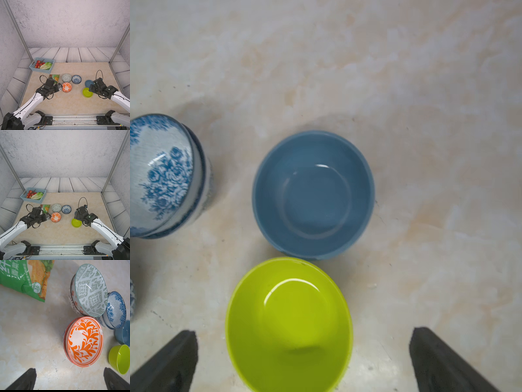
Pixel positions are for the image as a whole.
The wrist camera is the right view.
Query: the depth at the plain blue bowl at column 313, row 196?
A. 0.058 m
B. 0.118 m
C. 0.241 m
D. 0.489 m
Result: C. 0.241 m
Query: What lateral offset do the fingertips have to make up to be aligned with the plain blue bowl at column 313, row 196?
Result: 0.012 m right
